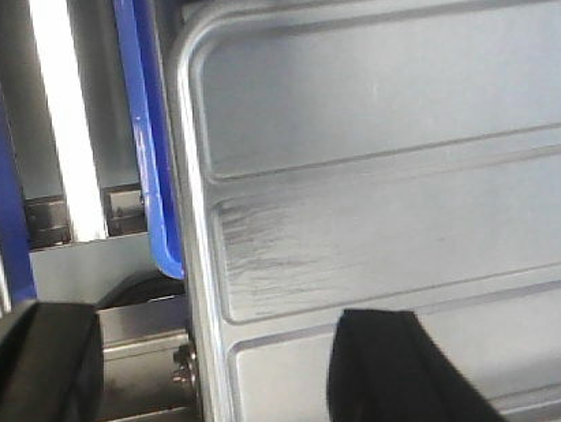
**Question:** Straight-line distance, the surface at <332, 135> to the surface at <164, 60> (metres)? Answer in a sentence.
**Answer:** A string stretched from the surface at <332, 135> to the surface at <164, 60> would measure 0.051m.

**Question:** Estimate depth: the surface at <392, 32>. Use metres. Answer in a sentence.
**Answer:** The surface at <392, 32> appears at a camera distance of 0.185m.

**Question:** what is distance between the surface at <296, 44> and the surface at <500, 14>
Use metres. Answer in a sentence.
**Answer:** The direct distance between the surface at <296, 44> and the surface at <500, 14> works out to 0.058m.

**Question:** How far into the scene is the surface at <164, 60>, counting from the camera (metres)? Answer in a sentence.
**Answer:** From the lens, the surface at <164, 60> is about 0.176m away.

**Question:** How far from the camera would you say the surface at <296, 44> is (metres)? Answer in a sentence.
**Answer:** In camera coordinates, the surface at <296, 44> has a depth of 0.176m.

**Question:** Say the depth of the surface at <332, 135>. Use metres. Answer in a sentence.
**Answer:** The estimated depth of the surface at <332, 135> from the camera is 0.190m.

